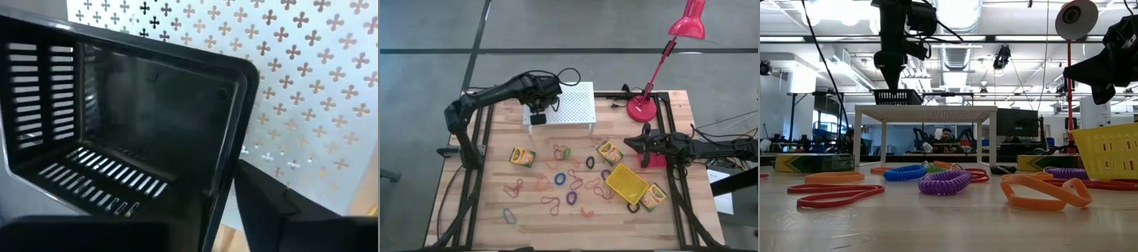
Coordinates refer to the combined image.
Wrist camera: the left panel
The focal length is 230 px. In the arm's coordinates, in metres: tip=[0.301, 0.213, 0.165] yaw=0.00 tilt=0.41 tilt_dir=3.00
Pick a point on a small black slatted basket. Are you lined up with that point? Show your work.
Small black slatted basket: at (113, 133)
Spot straight below the gripper: (239, 141)
Offset right in the image ≈ -0.098 m
Offset up in the image ≈ -0.005 m (as if seen from straight overhead; perspective puts the point's pixel above the landing spot)
Image right, in the arm's axes = (cos(yaw), sin(yaw)) = (cos(0.00), sin(0.00)) = (1.000, 0.000)
Image up, in the arm's axes = (-sin(yaw), cos(yaw)) = (0.000, 1.000)
Move = offset right × image right + offset up × image up = -0.098 × (1.000, 0.000) + (-0.005) × (0.000, 1.000) = (-0.098, -0.005) m
New position = tip + move = (0.301, 0.213) + (-0.098, -0.005) = (0.203, 0.208) m
Distance to move = √((-0.098)² + (-0.005)²) = 0.098 m
Lined up (within 0.02 m)? 0.098 ≥ 0.02, so no
